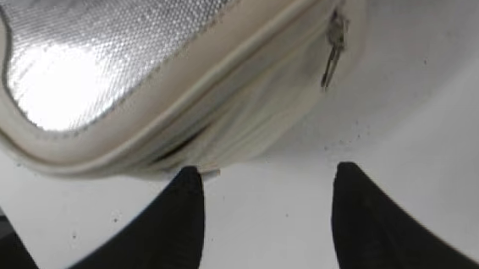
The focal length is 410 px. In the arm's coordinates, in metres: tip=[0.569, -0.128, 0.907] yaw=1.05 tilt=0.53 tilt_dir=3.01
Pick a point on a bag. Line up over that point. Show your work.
Bag: pixel (164, 49)
Going straight down, the gripper lands at: (311, 167)
Error right in the image ≈ -0.024 m
Error up in the image ≈ 0.042 m
Image right, in the arm's axes = (cos(yaw), sin(yaw)) = (cos(1.05), sin(1.05)) = (0.498, 0.867)
Image up, in the arm's axes = (-sin(yaw), cos(yaw)) = (-0.867, 0.498)
Move = error right × image right + error up × image up = -0.024 × (0.498, 0.867) + 0.042 × (-0.867, 0.498) = (-0.048, 0.000) m
Goal = tip + move = (0.569, -0.128) + (-0.048, 0.000) = (0.521, -0.128) m
Distance to move = √((-0.048)² + 0.000²) = 0.048 m
Lined up before moving (within 0.02 m)? 0.048 ≥ 0.02, so no
